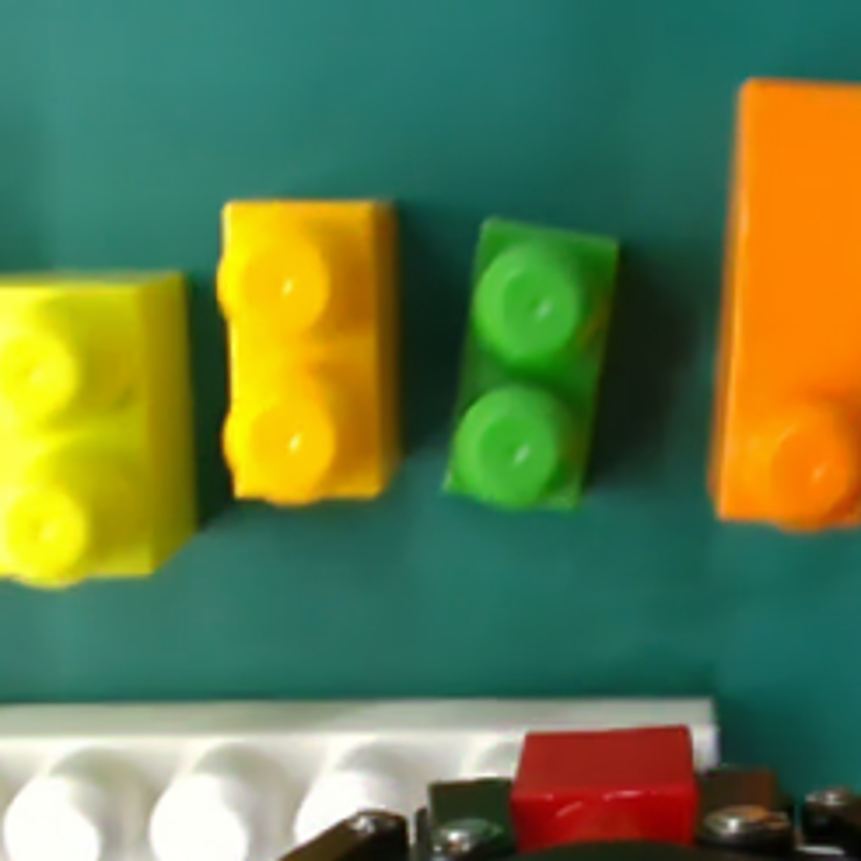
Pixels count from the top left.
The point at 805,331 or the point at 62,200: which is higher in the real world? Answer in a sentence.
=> The point at 805,331 is higher.
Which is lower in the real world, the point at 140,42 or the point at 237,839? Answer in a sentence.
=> The point at 140,42 is lower.
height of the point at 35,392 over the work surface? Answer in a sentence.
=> Its height is 5.7 cm.
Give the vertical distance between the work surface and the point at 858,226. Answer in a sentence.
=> Its height is 3.4 cm.
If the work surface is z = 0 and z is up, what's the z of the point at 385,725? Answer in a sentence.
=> Its height is 1.8 cm.
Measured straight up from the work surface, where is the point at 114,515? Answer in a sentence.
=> Its height is 5.0 cm.
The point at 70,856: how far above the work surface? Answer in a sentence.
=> Its height is 4.2 cm.
